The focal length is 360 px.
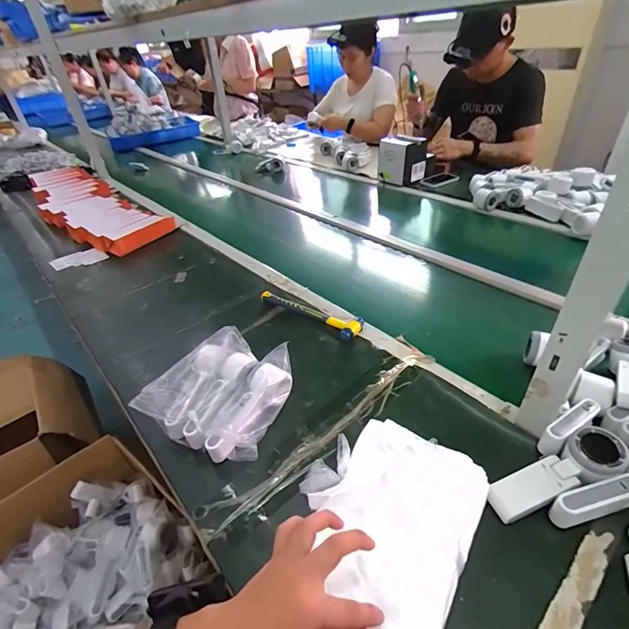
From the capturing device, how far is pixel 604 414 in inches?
19.89

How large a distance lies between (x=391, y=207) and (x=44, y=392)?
1.36 metres

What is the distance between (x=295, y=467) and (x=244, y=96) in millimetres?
2694

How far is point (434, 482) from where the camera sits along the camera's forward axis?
0.43 meters

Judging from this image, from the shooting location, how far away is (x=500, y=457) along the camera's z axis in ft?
1.56

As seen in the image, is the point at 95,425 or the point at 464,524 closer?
the point at 464,524

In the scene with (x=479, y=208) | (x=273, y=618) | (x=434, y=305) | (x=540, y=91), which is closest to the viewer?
(x=273, y=618)

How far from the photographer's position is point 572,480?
429mm

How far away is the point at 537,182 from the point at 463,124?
0.59m

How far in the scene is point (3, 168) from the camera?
1981mm

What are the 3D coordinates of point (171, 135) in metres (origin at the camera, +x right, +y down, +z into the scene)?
(-0.883, -1.105, 2.249)

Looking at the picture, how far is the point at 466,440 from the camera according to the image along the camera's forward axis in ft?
1.65

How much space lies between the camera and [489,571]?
0.40m

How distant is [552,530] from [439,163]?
1.29 meters

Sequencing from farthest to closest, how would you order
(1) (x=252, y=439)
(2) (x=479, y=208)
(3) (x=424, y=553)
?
(2) (x=479, y=208), (1) (x=252, y=439), (3) (x=424, y=553)

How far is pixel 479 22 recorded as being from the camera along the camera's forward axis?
1203mm

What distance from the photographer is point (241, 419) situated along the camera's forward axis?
0.51m

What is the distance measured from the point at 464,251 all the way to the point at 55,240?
1.37 meters

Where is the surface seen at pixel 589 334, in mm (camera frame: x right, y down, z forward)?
(295, 22, 392)

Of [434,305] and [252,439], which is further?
[434,305]

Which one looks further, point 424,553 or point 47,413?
point 47,413

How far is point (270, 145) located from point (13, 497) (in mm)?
1817

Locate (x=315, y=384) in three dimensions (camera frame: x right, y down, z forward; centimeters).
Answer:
(0.2, 12.0, 62.7)
